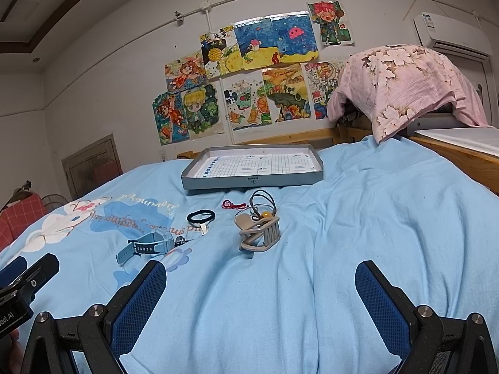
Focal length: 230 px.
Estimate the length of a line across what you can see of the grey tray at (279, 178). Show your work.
True size ≈ 38.0 cm
Edges: (185, 168), (322, 163)
Apparent size = √((322 − 185)² + (168 − 163)²) = 137 px
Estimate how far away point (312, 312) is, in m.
0.196
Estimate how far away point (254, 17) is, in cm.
113.5
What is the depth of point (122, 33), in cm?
122.7
